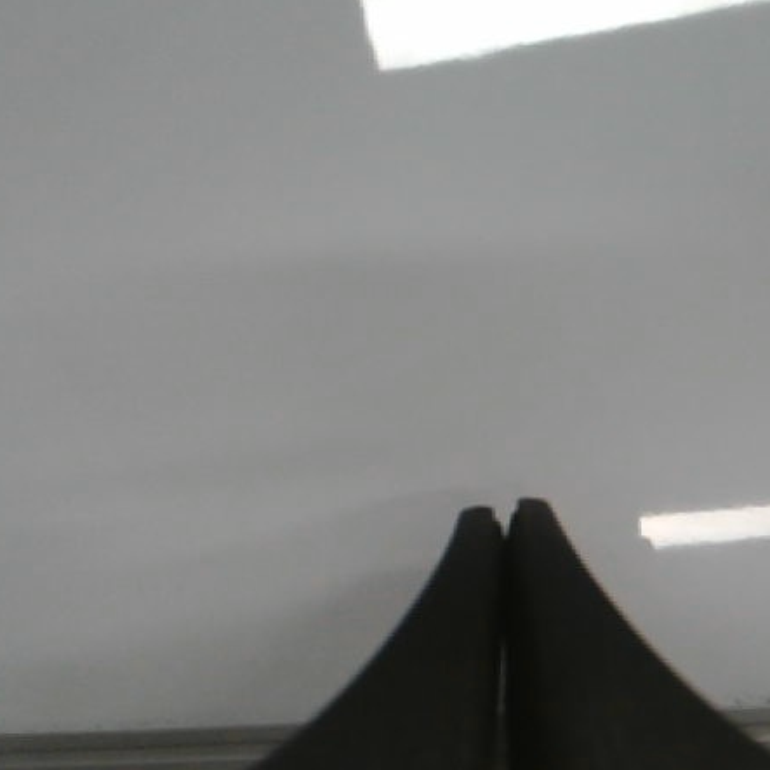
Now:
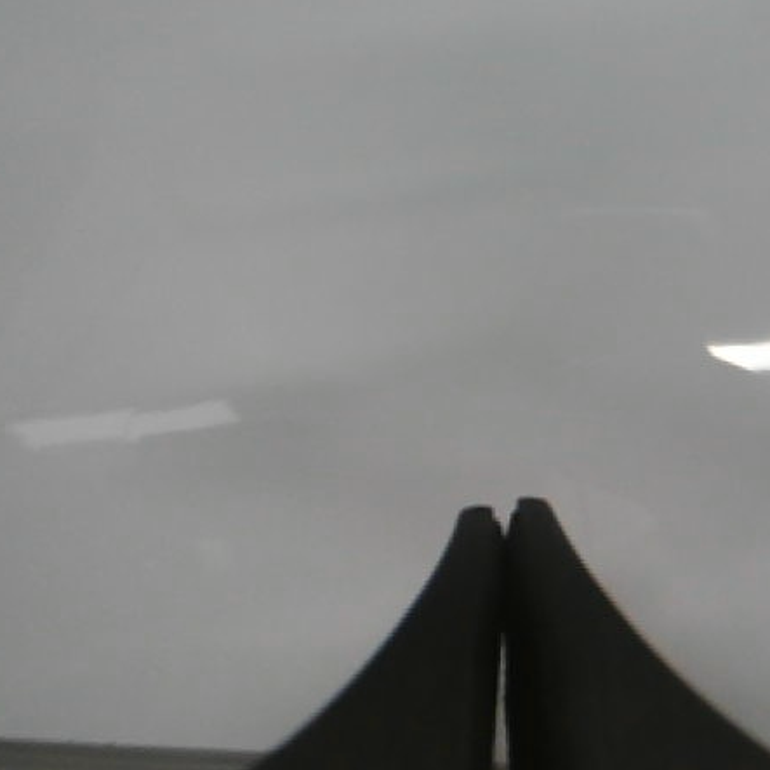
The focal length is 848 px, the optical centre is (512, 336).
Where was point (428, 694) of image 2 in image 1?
on the gripper
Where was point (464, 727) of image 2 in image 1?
on the gripper
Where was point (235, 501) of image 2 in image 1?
out of view
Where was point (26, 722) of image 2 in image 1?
out of view
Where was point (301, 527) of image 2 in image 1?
[24, 448]
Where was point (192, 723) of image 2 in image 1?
out of view
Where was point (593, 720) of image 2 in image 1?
on the gripper
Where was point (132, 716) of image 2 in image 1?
out of view
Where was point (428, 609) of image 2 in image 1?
on the gripper
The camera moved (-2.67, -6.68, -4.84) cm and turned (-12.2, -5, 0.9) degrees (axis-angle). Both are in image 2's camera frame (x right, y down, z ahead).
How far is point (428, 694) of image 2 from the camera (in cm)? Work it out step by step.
Same point in image 1: it moves with the camera, so can't triangulate
Depth: about 7.1 cm
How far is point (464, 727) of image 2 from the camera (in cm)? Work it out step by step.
Same point in image 1: it moves with the camera, so can't triangulate
Depth: about 6.6 cm
